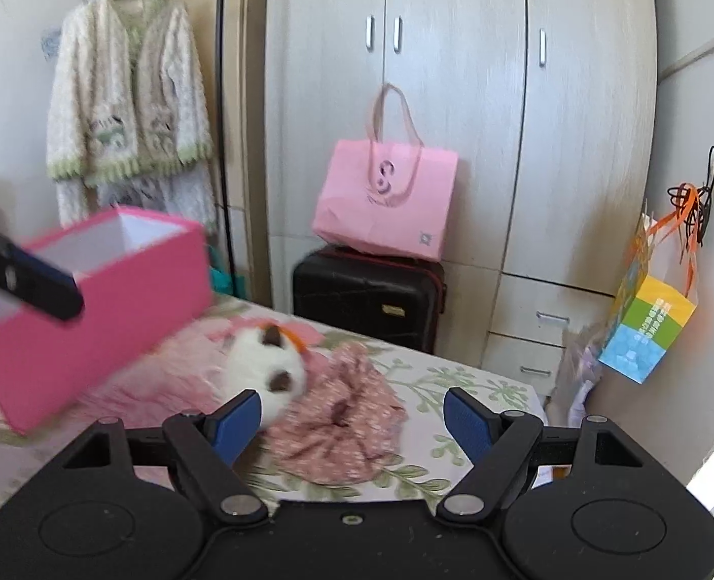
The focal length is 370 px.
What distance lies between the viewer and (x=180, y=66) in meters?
0.947

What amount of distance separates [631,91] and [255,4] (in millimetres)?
1177

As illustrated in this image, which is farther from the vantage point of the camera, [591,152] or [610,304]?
[610,304]

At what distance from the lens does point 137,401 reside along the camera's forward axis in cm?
28.6

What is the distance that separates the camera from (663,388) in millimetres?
465

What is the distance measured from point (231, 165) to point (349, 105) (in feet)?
1.725

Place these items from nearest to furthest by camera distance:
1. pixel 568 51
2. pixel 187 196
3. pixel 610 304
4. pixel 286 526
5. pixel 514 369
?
pixel 286 526 → pixel 568 51 → pixel 610 304 → pixel 514 369 → pixel 187 196

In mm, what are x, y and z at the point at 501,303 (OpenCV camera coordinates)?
(394, 34, 981)

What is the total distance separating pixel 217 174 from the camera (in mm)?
1259

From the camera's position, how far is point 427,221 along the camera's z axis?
812mm

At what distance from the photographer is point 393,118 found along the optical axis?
88.0 centimetres

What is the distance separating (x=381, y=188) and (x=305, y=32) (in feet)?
1.654

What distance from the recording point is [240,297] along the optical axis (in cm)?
119.4

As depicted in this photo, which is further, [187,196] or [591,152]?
[187,196]

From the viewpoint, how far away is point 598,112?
0.689 meters

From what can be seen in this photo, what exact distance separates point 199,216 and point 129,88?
1.772ft

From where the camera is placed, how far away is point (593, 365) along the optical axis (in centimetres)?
82.8

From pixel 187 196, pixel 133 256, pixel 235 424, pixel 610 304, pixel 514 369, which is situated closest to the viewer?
pixel 235 424

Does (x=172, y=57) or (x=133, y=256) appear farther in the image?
(x=172, y=57)

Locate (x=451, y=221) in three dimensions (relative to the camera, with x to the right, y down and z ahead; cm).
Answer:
(24.1, -17.6, 94.0)

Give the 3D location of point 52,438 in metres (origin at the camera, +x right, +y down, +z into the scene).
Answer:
(-0.260, 0.123, 0.225)

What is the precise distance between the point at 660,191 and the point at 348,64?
834 mm

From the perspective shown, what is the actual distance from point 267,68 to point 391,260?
25.92 inches
